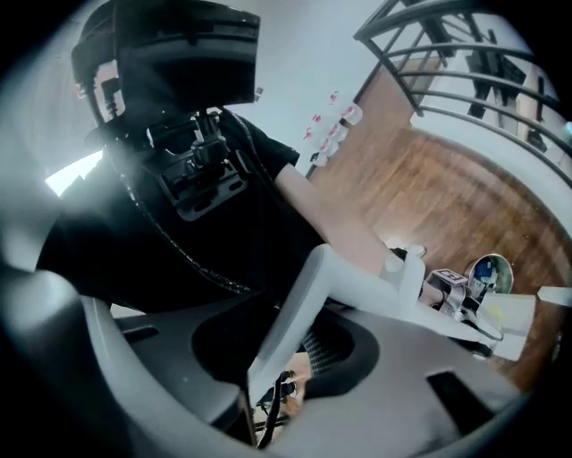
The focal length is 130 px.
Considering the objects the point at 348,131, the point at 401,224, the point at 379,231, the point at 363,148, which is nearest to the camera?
the point at 401,224

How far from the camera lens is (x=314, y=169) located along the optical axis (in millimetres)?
2300

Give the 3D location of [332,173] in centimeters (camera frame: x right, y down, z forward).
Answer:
(67.6, -77.7, 183.2)

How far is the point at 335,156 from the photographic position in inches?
72.74

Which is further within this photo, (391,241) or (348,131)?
(348,131)

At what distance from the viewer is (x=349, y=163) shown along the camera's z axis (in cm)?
156.0

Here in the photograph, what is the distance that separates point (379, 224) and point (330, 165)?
125.5cm

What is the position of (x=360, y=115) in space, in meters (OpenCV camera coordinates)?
(1.046, -1.573, 1.436)

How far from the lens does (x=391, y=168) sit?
103.6 centimetres

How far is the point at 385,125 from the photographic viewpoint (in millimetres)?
1099

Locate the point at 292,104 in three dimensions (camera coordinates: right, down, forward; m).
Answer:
(0.090, -1.757, 1.529)

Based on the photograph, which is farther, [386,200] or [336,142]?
[336,142]

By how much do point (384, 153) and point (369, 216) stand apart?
2.285ft

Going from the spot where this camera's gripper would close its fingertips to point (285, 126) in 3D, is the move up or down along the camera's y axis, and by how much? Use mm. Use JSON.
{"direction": "up", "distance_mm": 1563}

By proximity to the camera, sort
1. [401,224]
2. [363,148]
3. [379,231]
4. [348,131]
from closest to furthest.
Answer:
1. [401,224]
2. [379,231]
3. [363,148]
4. [348,131]

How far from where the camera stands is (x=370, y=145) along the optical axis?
128.6 centimetres

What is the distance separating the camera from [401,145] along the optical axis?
0.932 m

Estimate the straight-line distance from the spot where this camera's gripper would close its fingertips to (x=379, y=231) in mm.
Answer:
1278

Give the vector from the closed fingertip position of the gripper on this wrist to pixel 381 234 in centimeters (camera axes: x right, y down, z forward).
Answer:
(84.2, 1.3, 94.1)

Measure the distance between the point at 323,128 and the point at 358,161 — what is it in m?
0.763

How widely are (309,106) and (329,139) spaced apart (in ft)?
1.946

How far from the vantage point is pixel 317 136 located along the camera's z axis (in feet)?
5.720

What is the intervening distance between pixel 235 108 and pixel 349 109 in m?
1.569

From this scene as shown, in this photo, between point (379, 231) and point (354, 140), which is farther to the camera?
point (354, 140)

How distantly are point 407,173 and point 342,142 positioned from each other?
1.208 m

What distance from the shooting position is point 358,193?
136.0 centimetres
